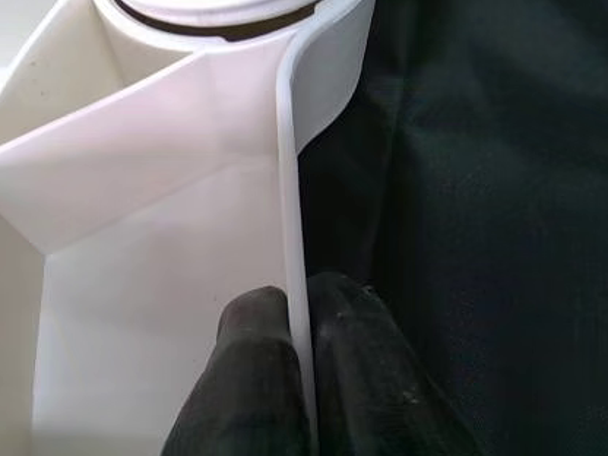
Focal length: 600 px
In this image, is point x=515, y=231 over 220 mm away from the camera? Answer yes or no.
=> No.
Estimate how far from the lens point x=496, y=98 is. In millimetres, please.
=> 147
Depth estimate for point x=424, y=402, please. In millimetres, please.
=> 64
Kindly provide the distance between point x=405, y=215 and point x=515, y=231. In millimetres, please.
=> 24
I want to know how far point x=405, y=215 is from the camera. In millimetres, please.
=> 132
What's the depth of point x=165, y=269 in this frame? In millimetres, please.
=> 138
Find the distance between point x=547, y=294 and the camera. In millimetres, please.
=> 128
